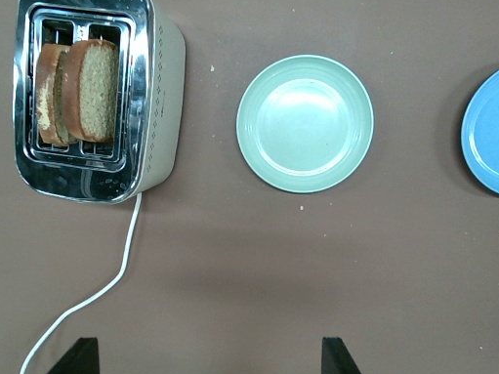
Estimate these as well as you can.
Prompt: so is the toaster within 0.5 m of the fingertips in a straight line or what? Return a boolean.
Response: true

Prompt: The location of the bread slice seen at (90, 73): how do I move the toaster seen at (68, 5) there, using the camera's left/right, up/down and forward/back? (Unit: m)
Response: right 0.028; down 0.077; back 0.012

